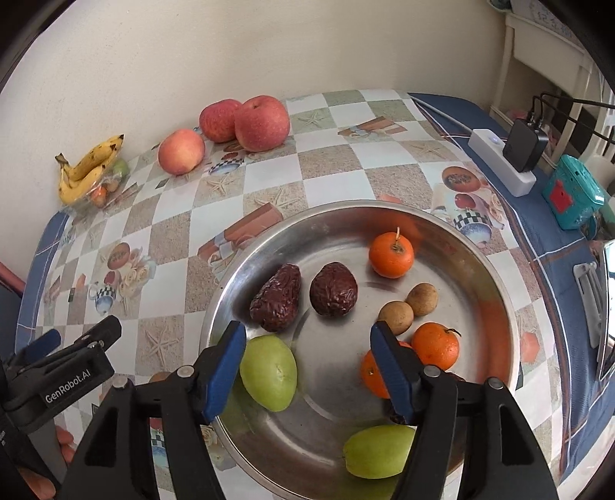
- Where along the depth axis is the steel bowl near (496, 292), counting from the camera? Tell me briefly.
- The steel bowl near (496, 292) has a depth from the camera of 140 mm.
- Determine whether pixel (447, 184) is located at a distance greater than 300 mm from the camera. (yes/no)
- no
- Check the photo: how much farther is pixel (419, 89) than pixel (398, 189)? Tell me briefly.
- Seen from the camera, pixel (419, 89) lies further off than pixel (398, 189) by about 129 mm.
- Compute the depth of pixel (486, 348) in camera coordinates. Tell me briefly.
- The depth of pixel (486, 348) is 138 mm.
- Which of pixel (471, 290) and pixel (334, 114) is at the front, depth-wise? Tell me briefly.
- Between pixel (471, 290) and pixel (334, 114), the one that comes first in depth is pixel (471, 290).
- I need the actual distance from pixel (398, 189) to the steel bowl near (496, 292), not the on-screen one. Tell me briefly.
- From pixel (398, 189) to the steel bowl near (496, 292) it is 141 mm.
